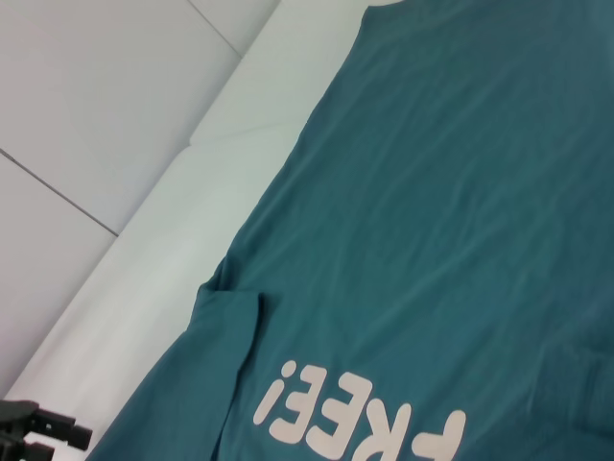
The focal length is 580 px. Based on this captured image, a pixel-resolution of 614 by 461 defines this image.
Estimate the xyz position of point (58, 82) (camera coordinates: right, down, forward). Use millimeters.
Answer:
(-376, -224, 867)

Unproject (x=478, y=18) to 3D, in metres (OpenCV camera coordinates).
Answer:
(0.157, -0.204, 0.557)

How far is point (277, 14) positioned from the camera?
1049mm

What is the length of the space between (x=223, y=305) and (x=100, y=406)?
202 mm

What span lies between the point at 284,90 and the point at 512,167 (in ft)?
1.521

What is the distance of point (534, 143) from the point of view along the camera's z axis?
1.325 feet

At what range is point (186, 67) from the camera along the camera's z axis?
99.2 cm

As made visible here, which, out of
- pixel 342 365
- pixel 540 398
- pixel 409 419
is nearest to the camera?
pixel 540 398

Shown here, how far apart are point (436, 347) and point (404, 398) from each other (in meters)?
0.036

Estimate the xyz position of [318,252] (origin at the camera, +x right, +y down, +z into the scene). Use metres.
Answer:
(0.005, 0.016, 0.500)

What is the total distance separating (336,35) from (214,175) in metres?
0.252

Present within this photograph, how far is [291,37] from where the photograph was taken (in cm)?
92.0

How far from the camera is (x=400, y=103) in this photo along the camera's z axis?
560 millimetres

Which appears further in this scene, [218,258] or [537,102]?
[218,258]

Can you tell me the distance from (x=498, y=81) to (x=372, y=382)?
26.8 cm

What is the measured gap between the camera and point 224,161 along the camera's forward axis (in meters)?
0.799

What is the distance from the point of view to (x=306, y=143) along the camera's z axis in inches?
25.01

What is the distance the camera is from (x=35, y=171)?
2.796 feet

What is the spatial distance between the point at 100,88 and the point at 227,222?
15.25 inches

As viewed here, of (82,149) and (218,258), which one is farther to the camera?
(82,149)

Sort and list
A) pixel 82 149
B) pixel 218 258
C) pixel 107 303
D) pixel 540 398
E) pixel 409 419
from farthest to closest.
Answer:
pixel 82 149 > pixel 107 303 > pixel 218 258 > pixel 409 419 > pixel 540 398

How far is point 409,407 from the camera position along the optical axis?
34.0 centimetres

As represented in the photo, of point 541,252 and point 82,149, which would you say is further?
point 82,149
